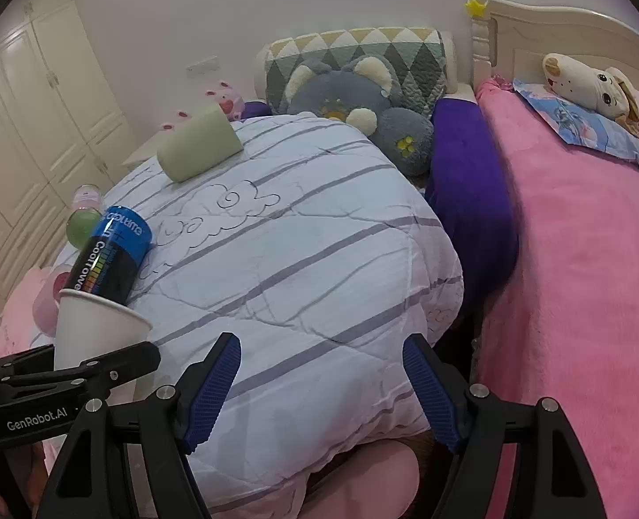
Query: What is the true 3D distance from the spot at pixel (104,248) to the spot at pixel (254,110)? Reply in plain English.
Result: Around 86.2 centimeters, point to point.
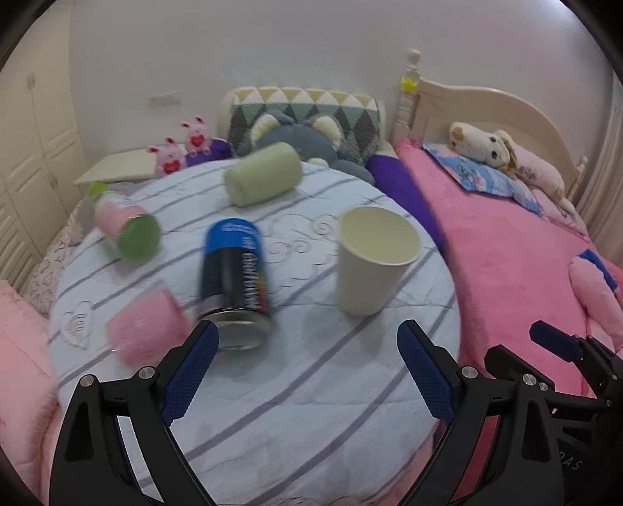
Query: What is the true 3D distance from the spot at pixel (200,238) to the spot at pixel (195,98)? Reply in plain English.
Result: Around 116.8 centimeters, point to point.
